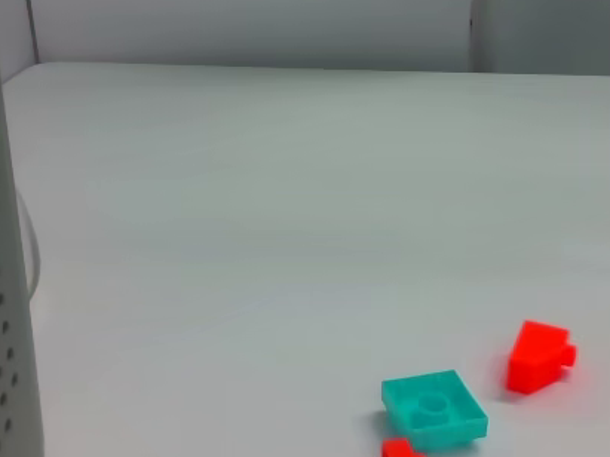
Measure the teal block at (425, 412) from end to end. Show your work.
Real size ~ 3.3 cm
Endpoints: (391, 418), (476, 404)
Apparent size = sqrt((476 - 391)**2 + (418 - 404)**2) = 86 px
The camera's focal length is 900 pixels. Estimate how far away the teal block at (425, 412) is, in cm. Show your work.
Distance from the camera = focal length * real size / apparent size = 900 * 3.3 / 86 = 34.5 cm
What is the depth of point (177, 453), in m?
0.346
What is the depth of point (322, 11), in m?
0.796
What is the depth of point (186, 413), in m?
0.368
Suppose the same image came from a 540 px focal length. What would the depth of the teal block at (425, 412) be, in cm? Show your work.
Distance from the camera = focal length * real size / apparent size = 540 * 3.3 / 86 = 20.7 cm
